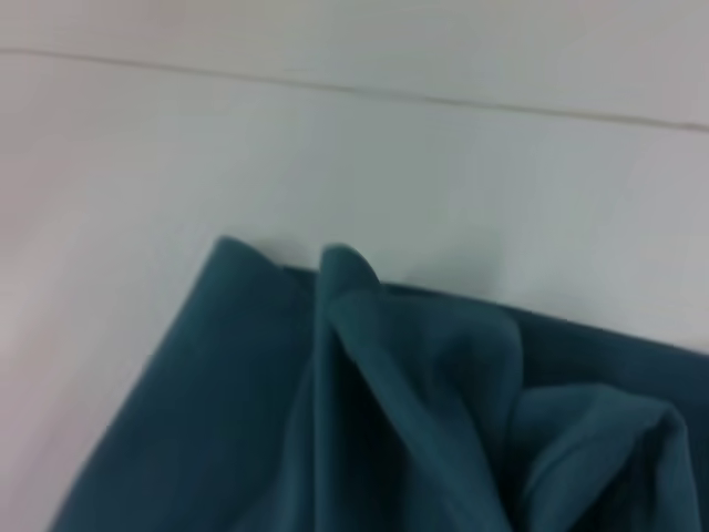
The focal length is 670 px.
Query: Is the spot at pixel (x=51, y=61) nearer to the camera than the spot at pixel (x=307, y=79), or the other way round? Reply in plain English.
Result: Pretty sure it's the spot at pixel (x=307, y=79).
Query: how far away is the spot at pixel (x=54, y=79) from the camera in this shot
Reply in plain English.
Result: About 463 mm.
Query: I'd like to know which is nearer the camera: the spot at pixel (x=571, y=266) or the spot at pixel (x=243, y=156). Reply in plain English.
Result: Should be the spot at pixel (x=571, y=266).
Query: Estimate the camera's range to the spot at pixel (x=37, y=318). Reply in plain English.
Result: That's 358 mm.
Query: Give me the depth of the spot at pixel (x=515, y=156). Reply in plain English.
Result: The camera is 314 mm from the spot at pixel (x=515, y=156).
